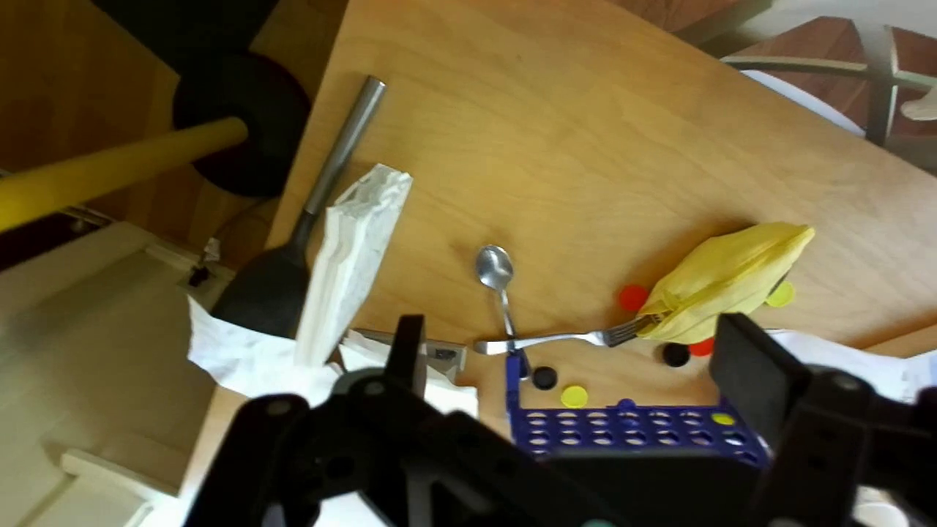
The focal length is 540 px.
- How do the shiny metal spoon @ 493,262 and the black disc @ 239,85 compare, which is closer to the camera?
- The nearer one is the shiny metal spoon.
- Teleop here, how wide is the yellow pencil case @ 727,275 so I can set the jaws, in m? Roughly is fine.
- Around 0.09 meters, I'd say.
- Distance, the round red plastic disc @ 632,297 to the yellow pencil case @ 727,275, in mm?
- Roughly 104 millimeters.
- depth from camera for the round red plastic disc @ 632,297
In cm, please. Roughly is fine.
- Somewhere near 62 centimeters.
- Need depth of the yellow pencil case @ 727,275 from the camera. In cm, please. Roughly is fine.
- Roughly 55 centimeters from the viewpoint.
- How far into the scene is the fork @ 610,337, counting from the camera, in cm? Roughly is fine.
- Around 64 centimeters.
